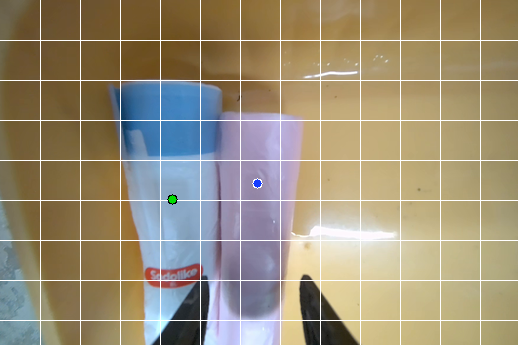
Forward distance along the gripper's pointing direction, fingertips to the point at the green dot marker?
0.013 meters
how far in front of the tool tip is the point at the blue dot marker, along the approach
0.014 meters
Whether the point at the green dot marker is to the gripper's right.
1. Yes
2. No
2. No
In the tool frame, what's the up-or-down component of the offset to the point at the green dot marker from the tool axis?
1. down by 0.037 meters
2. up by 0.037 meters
2. up by 0.037 meters
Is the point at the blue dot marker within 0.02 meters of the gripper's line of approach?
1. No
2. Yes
1. No
